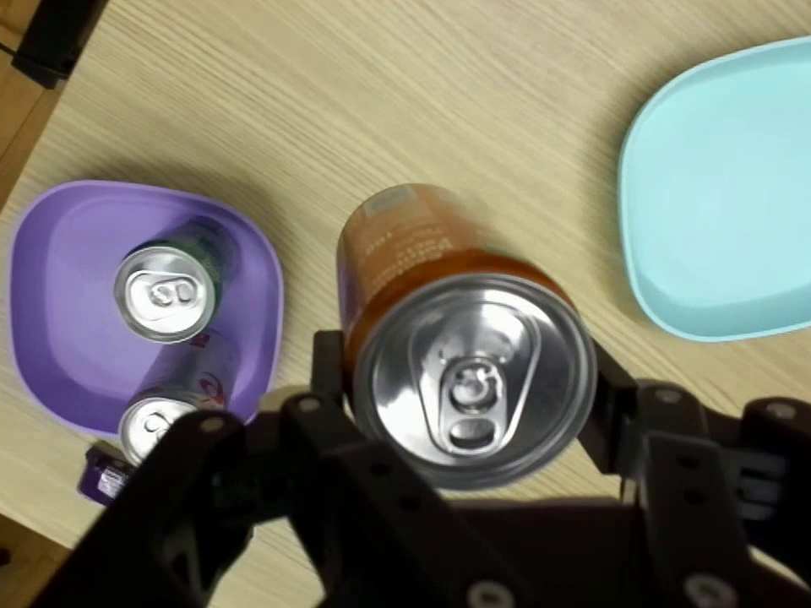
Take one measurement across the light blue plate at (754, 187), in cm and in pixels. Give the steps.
Real size ≈ 18.9 cm
Edges: (744, 50), (744, 339)
Size in pixels = 339 − 50 = 289 px
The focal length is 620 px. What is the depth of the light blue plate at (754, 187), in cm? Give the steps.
Distance = focal length × real size ÷ size in pixels = 620 × 18.9 ÷ 289 = 40.5 cm
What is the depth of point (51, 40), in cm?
104.1
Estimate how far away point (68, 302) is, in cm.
44.0
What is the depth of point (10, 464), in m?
0.49
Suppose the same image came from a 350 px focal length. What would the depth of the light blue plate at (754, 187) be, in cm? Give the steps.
Distance = focal length × real size ÷ size in pixels = 350 × 18.9 ÷ 289 = 22.9 cm
